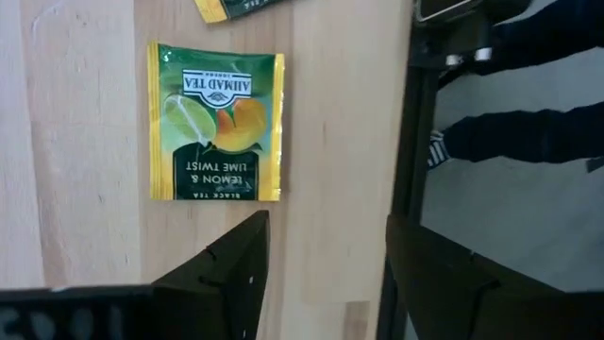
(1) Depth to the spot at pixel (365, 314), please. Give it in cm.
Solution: 19.4
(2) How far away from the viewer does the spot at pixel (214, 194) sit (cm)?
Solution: 15.9
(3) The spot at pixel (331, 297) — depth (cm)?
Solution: 18.7
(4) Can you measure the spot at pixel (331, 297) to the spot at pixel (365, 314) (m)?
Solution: 0.027
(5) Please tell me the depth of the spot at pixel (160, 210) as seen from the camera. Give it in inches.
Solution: 6.3
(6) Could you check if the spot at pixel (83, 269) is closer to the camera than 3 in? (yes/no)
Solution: no
